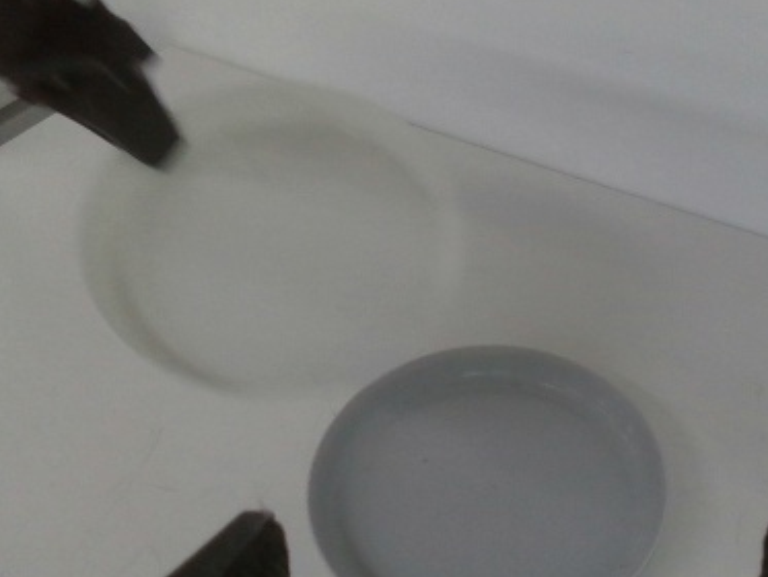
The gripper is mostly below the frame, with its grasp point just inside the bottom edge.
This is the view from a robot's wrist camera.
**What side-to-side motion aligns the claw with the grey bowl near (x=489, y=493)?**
Left by 0.1 inches

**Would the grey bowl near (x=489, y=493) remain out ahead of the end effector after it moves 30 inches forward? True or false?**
False

